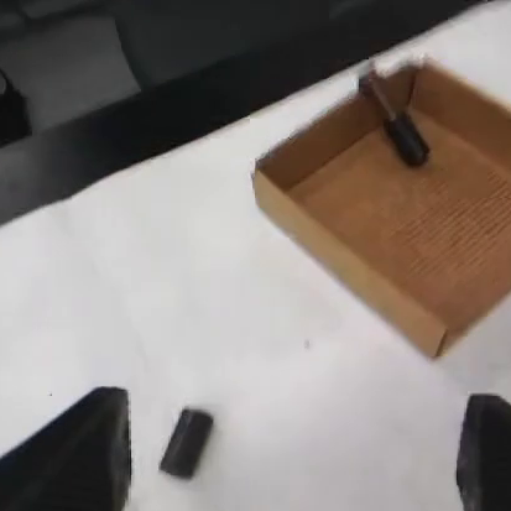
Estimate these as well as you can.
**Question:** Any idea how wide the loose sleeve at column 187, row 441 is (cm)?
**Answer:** About 1.9cm.

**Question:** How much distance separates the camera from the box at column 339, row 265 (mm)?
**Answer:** It's 354mm away.

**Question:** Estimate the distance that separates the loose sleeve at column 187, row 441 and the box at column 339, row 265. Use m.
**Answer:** Looks like 0.128m.

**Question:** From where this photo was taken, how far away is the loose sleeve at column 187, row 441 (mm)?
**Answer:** It's roughly 309mm from the lens.

